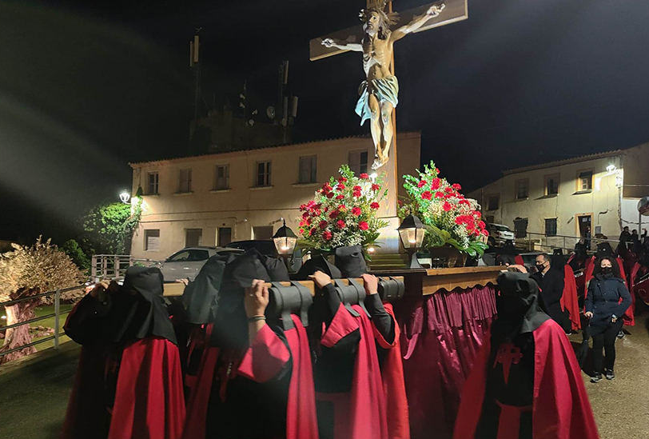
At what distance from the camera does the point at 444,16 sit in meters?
7.76

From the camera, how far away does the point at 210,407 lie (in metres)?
2.09

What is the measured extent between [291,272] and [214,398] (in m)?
3.07

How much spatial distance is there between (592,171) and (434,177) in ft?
75.0

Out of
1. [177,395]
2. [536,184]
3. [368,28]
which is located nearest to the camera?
[177,395]

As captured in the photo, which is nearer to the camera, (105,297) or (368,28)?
(105,297)

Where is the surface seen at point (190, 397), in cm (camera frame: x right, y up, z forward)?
(-63, -84, 212)

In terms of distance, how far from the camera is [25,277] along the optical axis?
30.1 feet

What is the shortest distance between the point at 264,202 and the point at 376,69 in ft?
44.4

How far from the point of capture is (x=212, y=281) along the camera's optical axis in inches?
86.0

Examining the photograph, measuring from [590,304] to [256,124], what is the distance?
23.5 meters

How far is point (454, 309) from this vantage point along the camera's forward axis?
13.2 feet

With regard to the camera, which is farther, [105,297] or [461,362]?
[461,362]

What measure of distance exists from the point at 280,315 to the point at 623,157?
86.6ft

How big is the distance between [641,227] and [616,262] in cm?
1733

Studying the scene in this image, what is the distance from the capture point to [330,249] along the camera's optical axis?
529cm

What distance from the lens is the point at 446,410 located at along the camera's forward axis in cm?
398

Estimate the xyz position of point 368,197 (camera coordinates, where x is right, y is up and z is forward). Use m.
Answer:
(0.55, 0.27, 5.67)

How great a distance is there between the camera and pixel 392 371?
8.21 ft

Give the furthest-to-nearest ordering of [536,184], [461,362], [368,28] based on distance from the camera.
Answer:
[536,184]
[368,28]
[461,362]

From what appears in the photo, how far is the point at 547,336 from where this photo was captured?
8.26 feet

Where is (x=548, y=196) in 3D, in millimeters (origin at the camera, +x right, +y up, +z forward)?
(13206, 1357, 26921)

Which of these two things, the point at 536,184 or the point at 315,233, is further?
the point at 536,184
